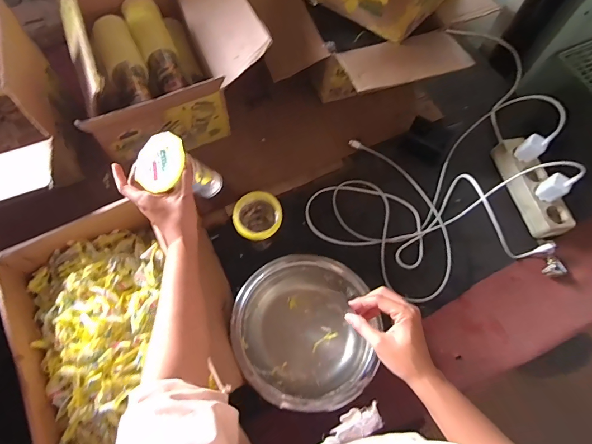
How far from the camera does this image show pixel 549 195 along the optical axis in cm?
68.6

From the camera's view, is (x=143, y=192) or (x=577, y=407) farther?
(x=577, y=407)

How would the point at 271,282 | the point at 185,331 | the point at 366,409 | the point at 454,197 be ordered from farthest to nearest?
1. the point at 454,197
2. the point at 271,282
3. the point at 366,409
4. the point at 185,331

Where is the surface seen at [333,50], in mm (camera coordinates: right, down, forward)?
(68, -328, 692)

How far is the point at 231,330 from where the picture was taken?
543 mm

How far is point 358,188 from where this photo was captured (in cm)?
73.3

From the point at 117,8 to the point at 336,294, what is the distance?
2.437ft

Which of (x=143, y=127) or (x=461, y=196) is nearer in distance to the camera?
(x=143, y=127)

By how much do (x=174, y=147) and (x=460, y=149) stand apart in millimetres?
610

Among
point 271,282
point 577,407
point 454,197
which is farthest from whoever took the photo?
point 577,407

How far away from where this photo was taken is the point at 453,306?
25.44 inches

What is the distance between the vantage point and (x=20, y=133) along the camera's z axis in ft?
2.444

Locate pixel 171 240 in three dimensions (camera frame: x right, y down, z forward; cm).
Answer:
(-15.7, 2.4, 43.6)

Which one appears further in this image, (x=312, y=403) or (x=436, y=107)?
(x=436, y=107)

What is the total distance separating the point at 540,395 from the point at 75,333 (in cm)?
111.2

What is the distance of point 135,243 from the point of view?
58.5 cm

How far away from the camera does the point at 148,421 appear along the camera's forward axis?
0.978ft

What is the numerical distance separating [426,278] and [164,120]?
1.816 feet

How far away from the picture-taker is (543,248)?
2.300 feet

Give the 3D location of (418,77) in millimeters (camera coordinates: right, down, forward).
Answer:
(213, -255, 653)

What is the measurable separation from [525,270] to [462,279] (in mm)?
128

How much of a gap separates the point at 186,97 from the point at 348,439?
1.929 ft

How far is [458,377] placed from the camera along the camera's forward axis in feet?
1.949
